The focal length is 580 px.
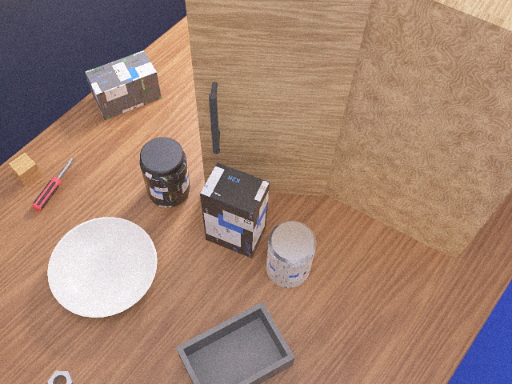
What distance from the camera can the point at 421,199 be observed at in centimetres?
92.1

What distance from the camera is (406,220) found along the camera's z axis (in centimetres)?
98.9

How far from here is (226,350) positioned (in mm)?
913

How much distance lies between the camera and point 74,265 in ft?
3.195

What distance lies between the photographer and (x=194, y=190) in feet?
3.484

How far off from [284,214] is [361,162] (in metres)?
0.183

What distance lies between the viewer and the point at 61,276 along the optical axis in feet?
3.124

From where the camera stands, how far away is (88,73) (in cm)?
109.5

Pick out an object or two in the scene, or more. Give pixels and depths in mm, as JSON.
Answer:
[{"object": "box", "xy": [124, 85], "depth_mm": 1085}]

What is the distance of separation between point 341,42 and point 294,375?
506mm

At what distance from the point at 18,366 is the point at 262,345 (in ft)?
1.246

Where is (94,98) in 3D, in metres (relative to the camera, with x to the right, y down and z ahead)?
(-0.318, -0.184, 1.144)

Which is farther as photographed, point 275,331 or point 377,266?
point 377,266

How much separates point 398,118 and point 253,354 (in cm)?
42.4

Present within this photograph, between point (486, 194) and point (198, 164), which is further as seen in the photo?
point (198, 164)

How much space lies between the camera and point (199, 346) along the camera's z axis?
2.943 ft

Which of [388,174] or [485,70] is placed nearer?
[485,70]

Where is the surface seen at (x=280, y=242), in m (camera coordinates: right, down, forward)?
(0.038, 0.077, 0.892)
